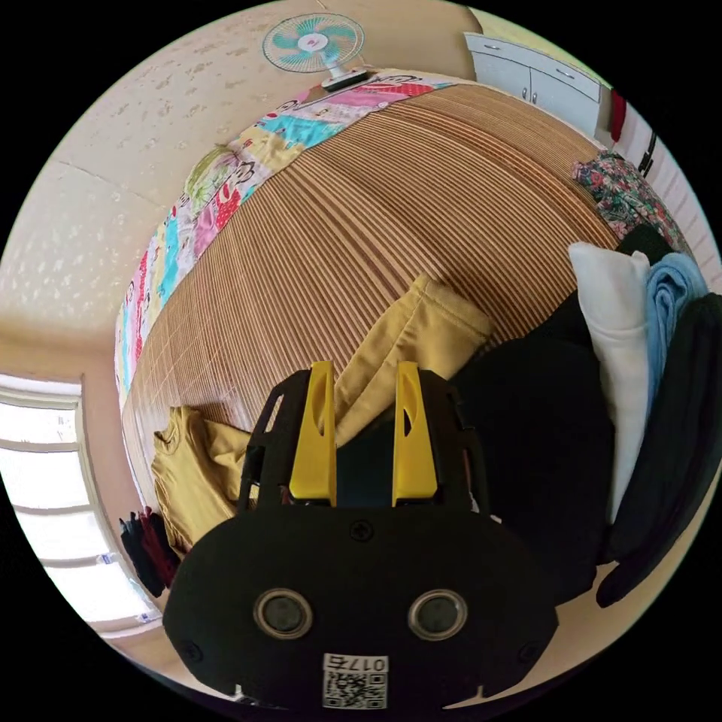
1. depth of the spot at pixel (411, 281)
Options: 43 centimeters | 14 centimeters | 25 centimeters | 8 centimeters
25 centimeters
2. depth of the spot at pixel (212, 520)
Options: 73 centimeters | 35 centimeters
35 centimeters
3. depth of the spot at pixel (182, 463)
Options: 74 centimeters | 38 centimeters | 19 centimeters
38 centimeters
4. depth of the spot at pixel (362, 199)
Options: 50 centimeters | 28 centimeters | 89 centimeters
28 centimeters
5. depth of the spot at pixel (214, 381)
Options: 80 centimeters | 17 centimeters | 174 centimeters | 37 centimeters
37 centimeters
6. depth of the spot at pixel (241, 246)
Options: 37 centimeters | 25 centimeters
37 centimeters
